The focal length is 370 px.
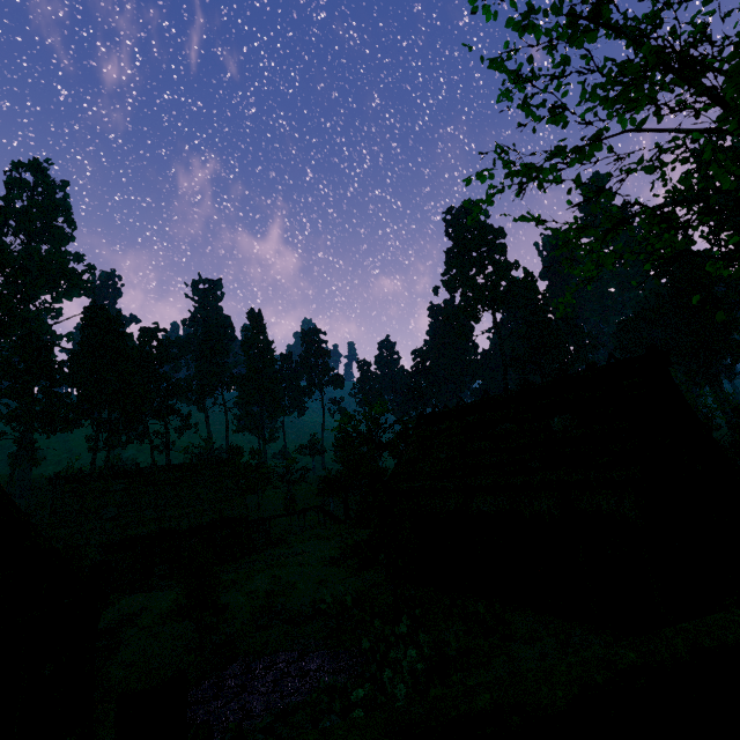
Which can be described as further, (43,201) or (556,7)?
(43,201)

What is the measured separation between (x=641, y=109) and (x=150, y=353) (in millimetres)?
68092

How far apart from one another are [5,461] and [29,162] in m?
54.7

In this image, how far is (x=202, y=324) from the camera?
72125 millimetres

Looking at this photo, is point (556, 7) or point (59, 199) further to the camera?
point (59, 199)

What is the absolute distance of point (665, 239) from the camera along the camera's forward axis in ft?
26.3

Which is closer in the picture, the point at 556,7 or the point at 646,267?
the point at 556,7

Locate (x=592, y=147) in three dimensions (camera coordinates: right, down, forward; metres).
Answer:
(4.24, -4.24, 7.04)

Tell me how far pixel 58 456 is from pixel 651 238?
9804 centimetres

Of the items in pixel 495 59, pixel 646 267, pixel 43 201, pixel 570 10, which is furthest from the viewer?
pixel 43 201

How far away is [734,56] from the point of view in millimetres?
4711

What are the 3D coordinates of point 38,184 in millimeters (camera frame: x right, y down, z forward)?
(-56824, -31834, 63469)

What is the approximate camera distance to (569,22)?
7027 mm

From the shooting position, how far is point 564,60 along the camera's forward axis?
344 inches

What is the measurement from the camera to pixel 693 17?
10227mm

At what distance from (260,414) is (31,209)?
49782 millimetres

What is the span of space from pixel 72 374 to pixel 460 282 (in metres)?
66.5

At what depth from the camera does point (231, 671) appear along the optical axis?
14258mm

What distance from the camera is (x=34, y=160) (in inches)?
2434

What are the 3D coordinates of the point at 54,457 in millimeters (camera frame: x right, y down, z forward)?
(-63069, 17474, 74062)

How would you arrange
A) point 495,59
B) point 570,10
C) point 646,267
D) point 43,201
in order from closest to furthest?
point 495,59
point 570,10
point 646,267
point 43,201

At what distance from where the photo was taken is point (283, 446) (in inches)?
2997

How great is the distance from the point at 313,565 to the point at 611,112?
24.5 metres
